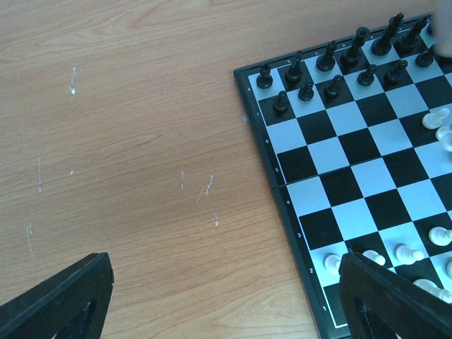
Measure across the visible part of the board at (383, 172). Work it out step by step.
Physical size ≈ 16.6 cm
Edges: (278, 208), (445, 152)
Size in the image = √((445 - 278)² + (208 - 152)²) = 176 px
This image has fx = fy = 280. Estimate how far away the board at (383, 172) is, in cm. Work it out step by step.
Depth = focal length · physical size / size in the image = 280 · 16.6 / 176 = 26.4 cm
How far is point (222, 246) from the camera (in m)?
0.271
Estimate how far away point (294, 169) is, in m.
0.269
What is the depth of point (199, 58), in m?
0.338
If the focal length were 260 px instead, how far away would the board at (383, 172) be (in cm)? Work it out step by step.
Depth = focal length · physical size / size in the image = 260 · 16.6 / 176 = 24.5 cm
